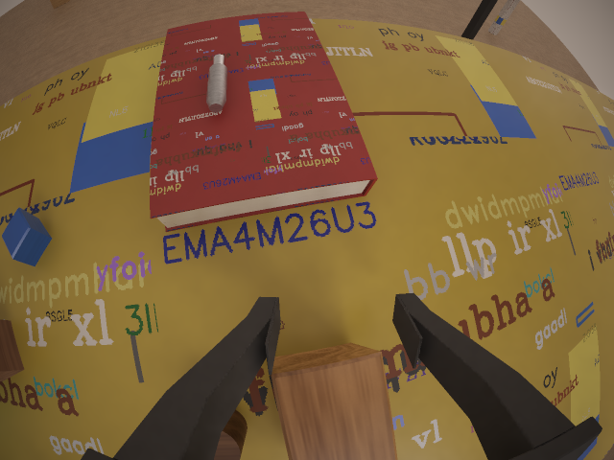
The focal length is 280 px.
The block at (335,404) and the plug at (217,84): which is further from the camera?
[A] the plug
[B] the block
[A] the plug
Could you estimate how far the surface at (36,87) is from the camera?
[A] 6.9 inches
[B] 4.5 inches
[A] 6.9 inches
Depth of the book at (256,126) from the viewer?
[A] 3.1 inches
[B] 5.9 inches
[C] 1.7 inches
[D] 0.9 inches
[B] 5.9 inches
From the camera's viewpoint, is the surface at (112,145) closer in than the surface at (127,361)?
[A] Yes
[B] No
[B] No
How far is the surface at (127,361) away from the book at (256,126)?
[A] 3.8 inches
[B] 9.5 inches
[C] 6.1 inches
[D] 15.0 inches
[C] 6.1 inches
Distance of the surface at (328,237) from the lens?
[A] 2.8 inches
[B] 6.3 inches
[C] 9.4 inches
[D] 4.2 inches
[B] 6.3 inches
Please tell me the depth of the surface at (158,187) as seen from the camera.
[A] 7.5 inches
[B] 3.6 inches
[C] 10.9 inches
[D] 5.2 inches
[D] 5.2 inches
